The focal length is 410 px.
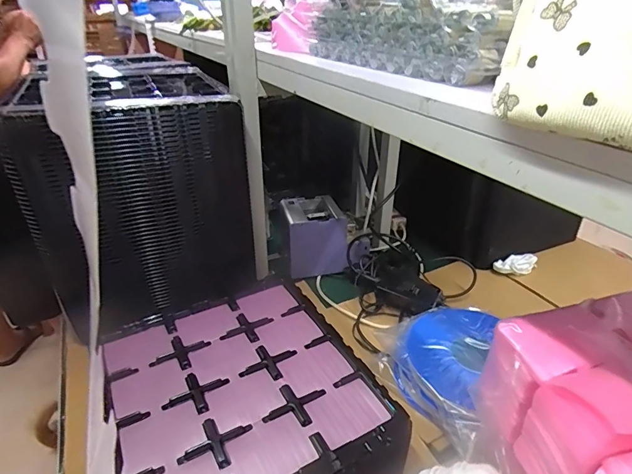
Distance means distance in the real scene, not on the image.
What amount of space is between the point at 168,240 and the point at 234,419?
37.5cm

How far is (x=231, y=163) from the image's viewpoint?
27.43 inches

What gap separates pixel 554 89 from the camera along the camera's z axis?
0.240 m

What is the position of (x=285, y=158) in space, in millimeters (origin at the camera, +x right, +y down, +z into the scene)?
(-103, -265, 1381)

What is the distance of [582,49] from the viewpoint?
0.745ft

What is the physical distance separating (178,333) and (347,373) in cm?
27.0

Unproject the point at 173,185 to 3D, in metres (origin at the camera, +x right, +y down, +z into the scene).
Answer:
(-0.239, -0.087, 0.685)

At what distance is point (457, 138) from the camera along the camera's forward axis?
33.7 cm

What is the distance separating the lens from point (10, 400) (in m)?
1.440

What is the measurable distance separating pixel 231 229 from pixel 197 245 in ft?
0.237

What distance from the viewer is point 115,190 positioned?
0.650 meters

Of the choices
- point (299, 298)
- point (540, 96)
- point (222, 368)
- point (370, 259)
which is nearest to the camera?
point (540, 96)

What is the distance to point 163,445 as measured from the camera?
48.2 centimetres

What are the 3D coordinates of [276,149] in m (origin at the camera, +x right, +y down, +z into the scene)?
(-0.131, -0.288, 1.349)

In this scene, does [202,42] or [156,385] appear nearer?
[156,385]

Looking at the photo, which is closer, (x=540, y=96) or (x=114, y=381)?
(x=540, y=96)

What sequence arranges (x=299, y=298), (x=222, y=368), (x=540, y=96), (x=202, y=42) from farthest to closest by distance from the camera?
(x=202, y=42) → (x=299, y=298) → (x=222, y=368) → (x=540, y=96)

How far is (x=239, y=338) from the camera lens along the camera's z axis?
0.632 m

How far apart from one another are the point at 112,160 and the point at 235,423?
40.8cm

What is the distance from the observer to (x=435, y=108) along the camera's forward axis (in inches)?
13.79

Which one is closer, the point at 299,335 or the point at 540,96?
the point at 540,96

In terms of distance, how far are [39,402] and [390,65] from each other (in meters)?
1.606

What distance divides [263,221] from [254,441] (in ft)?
1.436
